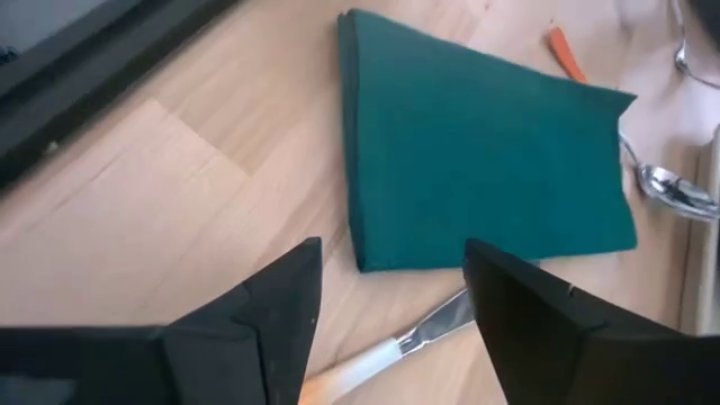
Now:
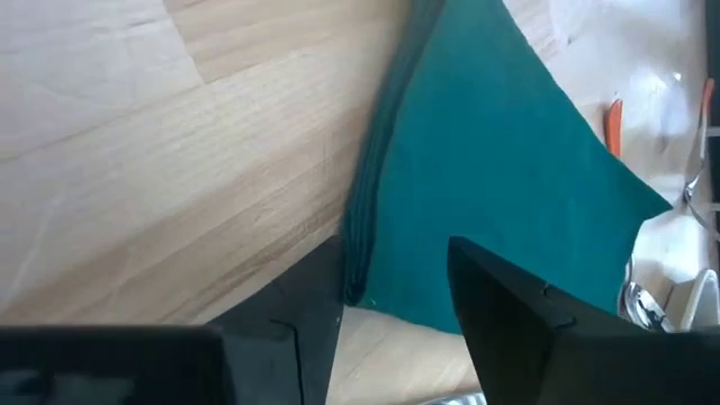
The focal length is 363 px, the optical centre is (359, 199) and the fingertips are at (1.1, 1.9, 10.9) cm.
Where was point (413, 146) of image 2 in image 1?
[377, 151]
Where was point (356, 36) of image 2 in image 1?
[320, 102]
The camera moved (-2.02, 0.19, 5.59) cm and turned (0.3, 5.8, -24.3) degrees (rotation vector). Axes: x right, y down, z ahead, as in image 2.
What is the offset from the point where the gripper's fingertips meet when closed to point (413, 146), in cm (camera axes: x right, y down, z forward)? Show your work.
Match in image 1: (377, 151)
Lens distortion: small
Corrected for the turn = (377, 151) rotated by (-0.3, -5.8, 24.3) degrees = (359, 157)
Shift in x = 359 - 413 = -54 px
Pixels from centre = 359 - 359 = 0 px
Depth = (focal length * move right - pixels from centre * move ahead) / shift = (363 * (-2.02) - 0 * 5.59) / (-54) = (-733.26 - 0) / (-54) = -733.26 / (-54) = 13.6 cm
Right of the camera = (x - centre x) * depth / focal length = (413 - 359) * 13.6 / 363 = 2.0 cm
Down from the camera = (y - centre y) * depth / focal length = (146 - 199) * 13.6 / 363 = -2.0 cm
From the fingertips = (right, down, depth) - fingertips = (2.0, -2.0, 13.6) - (1.1, 1.9, 10.9) = (0.9, -3.9, 2.7) cm
If I closed now, would that point be between the fingertips? no
